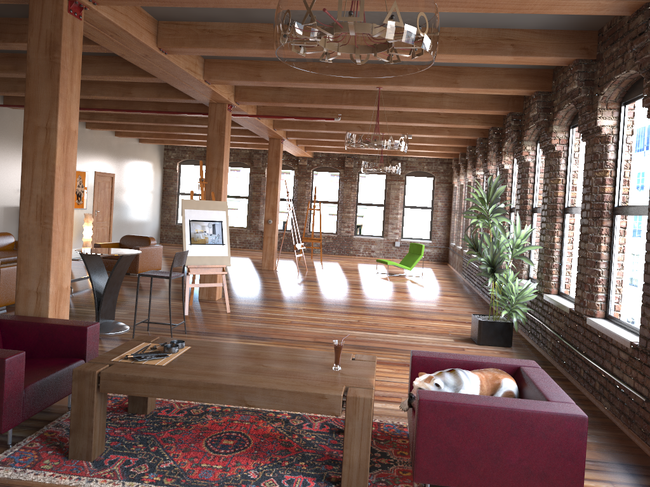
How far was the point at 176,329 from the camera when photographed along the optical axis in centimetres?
675

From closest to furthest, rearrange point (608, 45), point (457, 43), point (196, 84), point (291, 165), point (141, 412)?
point (141, 412), point (608, 45), point (457, 43), point (196, 84), point (291, 165)

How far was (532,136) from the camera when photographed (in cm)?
801

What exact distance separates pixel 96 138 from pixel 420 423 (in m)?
13.2

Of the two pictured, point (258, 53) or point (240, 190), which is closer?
point (258, 53)

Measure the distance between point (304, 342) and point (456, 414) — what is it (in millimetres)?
3698

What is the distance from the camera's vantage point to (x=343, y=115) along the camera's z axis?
9.99 m

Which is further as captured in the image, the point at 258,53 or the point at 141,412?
the point at 258,53

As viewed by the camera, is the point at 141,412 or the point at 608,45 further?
the point at 608,45

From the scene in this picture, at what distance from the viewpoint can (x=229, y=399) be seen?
317 cm

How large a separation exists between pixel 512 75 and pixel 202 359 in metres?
5.16

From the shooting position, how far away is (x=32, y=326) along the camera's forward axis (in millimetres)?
4178

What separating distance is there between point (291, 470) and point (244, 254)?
44.6ft

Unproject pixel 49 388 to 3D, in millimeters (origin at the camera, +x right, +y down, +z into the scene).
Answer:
(-1809, 1124, 3696)

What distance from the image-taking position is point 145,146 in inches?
670

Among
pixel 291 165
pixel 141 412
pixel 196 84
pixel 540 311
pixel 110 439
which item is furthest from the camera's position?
pixel 291 165

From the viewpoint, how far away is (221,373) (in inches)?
132

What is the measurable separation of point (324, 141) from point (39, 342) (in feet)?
35.7

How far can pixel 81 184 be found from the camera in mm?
13581

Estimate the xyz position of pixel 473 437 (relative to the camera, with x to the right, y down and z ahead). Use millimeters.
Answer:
(775, 1149, 2929)

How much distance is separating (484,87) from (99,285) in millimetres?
5141

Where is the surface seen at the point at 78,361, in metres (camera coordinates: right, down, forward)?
(-1.77, 1.04, 4.04)

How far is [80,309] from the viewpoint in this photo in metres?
7.59
